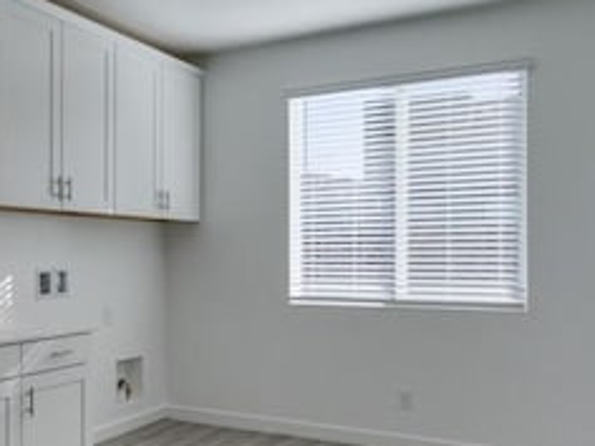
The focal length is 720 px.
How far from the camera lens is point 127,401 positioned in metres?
4.90

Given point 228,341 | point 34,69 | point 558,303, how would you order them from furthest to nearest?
1. point 228,341
2. point 558,303
3. point 34,69

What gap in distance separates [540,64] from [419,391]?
6.81 feet

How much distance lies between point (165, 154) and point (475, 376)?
241 centimetres

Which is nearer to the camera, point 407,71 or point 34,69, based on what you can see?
point 34,69

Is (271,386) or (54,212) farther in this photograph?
(271,386)

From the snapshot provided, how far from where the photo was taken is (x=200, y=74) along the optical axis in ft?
17.3

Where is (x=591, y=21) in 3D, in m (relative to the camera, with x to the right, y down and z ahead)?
(1.59, -1.12, 4.35)

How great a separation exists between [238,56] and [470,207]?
196cm

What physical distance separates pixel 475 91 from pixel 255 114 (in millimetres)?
1479

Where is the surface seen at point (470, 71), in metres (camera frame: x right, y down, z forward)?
(0.99, -0.91, 4.56)

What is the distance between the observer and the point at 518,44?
14.7 feet

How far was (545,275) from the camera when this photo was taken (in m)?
4.39

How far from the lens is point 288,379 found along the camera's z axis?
4977 mm

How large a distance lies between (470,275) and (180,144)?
6.90 ft

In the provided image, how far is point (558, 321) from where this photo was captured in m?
4.37

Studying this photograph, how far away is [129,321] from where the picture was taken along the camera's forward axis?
16.2ft

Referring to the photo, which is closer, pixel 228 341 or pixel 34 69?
pixel 34 69

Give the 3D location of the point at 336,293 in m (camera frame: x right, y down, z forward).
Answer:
(0.23, 0.48, 4.91)

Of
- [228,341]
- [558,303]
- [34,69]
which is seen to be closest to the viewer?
[34,69]

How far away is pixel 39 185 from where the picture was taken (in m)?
3.62

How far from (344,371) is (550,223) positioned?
1556mm

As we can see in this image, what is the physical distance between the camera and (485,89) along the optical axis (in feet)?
15.0
